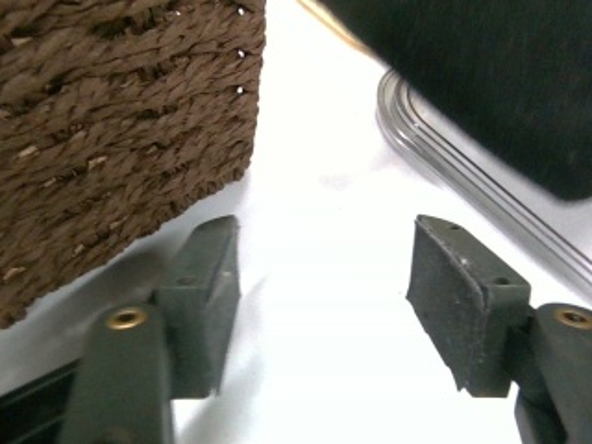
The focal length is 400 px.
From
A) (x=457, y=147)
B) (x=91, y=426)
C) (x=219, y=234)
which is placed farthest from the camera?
(x=457, y=147)

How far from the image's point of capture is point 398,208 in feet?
0.48

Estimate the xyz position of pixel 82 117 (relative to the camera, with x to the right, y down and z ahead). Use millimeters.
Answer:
(-43, -21, 78)

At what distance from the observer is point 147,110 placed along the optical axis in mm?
90

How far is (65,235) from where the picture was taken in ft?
0.31

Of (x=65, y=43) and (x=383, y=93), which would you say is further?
(x=383, y=93)

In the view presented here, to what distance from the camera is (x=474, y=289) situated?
70mm

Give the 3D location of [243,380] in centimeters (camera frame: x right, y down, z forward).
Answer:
(-1.5, 4.3, 11.0)

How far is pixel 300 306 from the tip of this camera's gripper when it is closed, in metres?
0.02

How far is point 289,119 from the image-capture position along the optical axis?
158 millimetres

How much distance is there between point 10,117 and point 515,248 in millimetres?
151

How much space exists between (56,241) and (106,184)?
0.02 metres

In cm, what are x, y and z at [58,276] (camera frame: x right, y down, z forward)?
(-6.2, 1.4, 10.2)

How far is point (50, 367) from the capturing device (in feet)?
0.34

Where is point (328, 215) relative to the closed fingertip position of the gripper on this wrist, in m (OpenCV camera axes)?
(0.003, -0.009, 0.026)

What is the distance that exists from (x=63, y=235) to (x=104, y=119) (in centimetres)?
3.2

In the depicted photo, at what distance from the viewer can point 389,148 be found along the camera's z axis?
6.24 inches

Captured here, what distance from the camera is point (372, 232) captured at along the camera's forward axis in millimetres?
139

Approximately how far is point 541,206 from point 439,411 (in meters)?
0.09

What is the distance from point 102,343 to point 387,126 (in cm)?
13.5

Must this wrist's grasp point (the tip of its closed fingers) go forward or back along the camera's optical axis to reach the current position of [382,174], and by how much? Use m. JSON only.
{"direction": "forward", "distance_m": 0.039}

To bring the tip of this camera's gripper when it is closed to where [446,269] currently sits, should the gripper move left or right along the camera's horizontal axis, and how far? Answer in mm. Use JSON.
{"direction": "right", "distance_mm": 22}

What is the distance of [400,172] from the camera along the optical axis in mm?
153

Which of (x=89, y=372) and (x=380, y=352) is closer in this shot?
(x=89, y=372)

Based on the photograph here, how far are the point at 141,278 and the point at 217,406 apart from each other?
0.140 ft

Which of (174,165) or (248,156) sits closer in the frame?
(174,165)

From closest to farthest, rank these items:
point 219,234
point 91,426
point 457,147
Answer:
1. point 91,426
2. point 219,234
3. point 457,147
